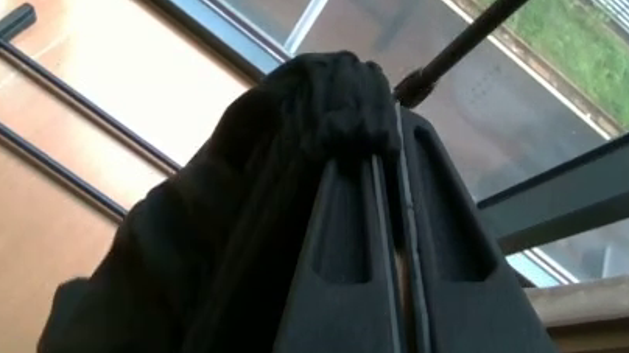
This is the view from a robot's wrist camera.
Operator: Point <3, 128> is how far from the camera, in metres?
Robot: 1.120 m
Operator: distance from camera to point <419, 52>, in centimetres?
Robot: 125.9 cm
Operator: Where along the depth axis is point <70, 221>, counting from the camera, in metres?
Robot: 1.118 m
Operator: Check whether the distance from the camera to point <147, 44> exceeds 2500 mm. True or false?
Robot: false
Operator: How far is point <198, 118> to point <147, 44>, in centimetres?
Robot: 24.1 cm
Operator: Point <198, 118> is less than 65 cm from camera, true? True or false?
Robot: false
